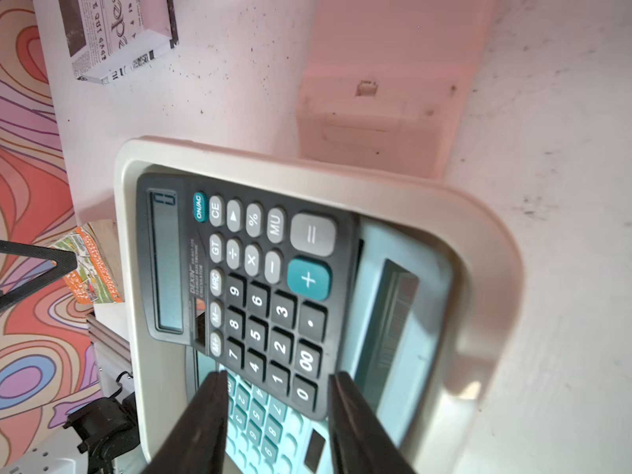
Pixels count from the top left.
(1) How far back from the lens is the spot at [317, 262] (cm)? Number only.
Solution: 13
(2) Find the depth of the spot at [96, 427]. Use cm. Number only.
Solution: 37
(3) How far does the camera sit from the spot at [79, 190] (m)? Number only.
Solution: 0.47
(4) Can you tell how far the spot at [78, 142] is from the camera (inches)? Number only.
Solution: 17
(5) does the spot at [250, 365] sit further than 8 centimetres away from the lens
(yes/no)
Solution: yes
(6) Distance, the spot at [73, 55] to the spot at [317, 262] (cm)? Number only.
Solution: 46
